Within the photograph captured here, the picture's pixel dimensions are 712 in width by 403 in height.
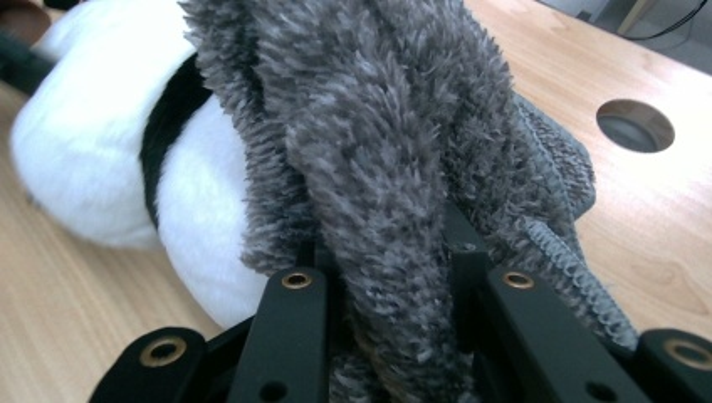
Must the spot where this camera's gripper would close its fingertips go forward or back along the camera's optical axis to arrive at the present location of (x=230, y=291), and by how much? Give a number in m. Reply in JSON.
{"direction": "forward", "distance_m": 0.029}

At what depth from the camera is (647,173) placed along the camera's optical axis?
9.19 inches

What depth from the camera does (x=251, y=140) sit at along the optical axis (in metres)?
0.090

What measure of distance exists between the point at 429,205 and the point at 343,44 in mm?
39

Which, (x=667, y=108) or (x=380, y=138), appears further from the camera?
(x=667, y=108)

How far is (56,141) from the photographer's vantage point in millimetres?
160

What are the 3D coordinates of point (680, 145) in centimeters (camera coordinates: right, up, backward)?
(22.0, 3.8, -24.4)

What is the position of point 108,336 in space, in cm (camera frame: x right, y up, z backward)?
(-13.1, -7.2, -19.3)

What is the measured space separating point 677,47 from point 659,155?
138.1 centimetres

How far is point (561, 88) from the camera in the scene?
274mm

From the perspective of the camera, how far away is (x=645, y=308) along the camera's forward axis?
0.629ft

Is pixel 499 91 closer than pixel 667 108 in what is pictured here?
Yes

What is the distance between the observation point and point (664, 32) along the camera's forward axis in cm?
122.6

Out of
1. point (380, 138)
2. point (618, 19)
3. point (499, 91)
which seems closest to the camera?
point (380, 138)

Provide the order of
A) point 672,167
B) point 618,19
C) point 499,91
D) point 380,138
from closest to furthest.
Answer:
1. point 380,138
2. point 499,91
3. point 672,167
4. point 618,19

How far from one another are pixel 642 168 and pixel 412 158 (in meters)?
0.235

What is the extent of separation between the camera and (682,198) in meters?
0.223

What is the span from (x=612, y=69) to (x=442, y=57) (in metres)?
0.271

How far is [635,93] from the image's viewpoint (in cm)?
26.9

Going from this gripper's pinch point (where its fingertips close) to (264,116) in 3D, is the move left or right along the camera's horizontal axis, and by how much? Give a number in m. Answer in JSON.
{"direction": "left", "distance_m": 0.031}

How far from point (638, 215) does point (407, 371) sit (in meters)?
0.217

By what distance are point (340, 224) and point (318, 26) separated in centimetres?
4.3

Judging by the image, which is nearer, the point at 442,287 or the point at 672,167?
the point at 442,287

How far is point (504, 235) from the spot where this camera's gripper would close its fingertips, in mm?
37

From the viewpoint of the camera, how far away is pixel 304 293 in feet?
0.228

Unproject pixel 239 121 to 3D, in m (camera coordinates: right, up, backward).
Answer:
(-0.029, 0.020, -0.091)

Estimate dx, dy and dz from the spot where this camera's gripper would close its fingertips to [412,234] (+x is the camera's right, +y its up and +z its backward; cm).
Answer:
(0.3, 0.0, 3.6)
